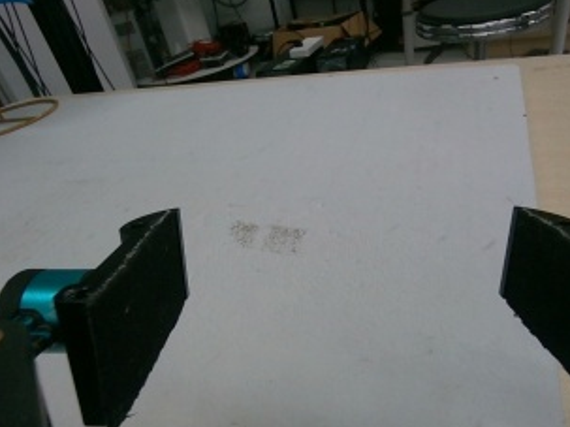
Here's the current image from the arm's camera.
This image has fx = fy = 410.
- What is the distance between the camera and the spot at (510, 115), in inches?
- 12.1 in.
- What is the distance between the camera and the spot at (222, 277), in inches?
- 8.7 in.
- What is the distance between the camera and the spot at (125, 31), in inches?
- 104.3 in.
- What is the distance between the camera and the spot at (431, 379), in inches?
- 5.9 in.
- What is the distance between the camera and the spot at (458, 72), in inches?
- 15.9 in.
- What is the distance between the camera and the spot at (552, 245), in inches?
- 3.3 in.
